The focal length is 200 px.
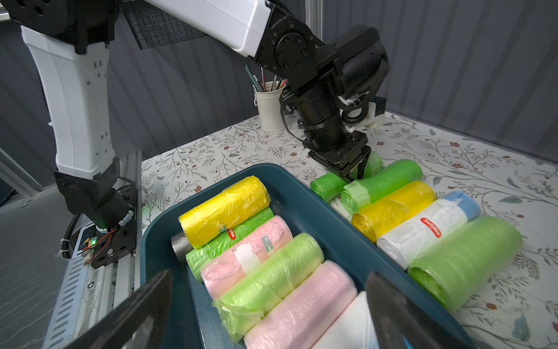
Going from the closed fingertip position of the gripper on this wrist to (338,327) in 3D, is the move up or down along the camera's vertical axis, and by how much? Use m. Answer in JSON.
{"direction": "down", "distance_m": 0.097}

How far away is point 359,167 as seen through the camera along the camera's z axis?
34.8 centimetres

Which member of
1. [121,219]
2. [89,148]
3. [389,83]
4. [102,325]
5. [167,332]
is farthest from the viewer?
[389,83]

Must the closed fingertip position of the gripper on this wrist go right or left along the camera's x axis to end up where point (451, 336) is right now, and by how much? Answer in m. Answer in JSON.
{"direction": "right", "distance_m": 0.055}

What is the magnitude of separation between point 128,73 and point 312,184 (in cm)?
62.1

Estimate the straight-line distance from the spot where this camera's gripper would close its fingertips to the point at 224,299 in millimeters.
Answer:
159

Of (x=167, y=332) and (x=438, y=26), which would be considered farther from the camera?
(x=438, y=26)

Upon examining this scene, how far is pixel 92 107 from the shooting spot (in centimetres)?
27.4

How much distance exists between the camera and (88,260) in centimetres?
35.3

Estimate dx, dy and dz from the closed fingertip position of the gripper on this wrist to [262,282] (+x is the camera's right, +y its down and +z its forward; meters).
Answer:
(-0.009, 0.069, 0.132)

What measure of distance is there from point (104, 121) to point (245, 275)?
308 mm

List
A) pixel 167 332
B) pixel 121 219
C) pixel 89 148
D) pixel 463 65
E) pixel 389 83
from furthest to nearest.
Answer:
pixel 389 83, pixel 463 65, pixel 121 219, pixel 89 148, pixel 167 332

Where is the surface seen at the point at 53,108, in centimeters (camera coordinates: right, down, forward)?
(-28.4, -7.7, 25.5)

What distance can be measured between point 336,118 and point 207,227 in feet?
0.775

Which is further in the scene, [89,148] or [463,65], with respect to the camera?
[463,65]

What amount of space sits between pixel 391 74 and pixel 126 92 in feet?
2.636

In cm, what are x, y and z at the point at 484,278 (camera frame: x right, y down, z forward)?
(23.5, 11.0, 21.5)

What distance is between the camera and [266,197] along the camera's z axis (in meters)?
0.309

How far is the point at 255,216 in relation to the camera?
0.313 meters

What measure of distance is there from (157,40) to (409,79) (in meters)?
0.714

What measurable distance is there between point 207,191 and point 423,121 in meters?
0.602

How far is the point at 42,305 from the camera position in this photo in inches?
12.18

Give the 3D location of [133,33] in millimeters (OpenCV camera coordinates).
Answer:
(-351, -331, 502)

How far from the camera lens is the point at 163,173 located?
544 mm

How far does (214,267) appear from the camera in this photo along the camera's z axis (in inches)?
9.90

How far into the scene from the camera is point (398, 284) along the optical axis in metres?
0.197

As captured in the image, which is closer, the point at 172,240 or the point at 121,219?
the point at 172,240
